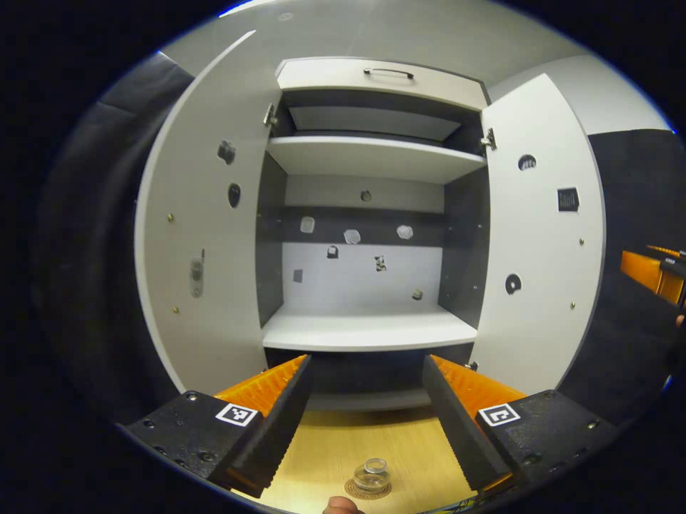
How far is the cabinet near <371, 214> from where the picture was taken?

63cm

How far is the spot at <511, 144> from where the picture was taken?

29cm

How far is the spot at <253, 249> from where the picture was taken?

37cm

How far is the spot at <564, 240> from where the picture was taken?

20cm

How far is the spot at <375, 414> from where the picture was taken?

46cm

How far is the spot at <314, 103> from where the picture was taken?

44cm

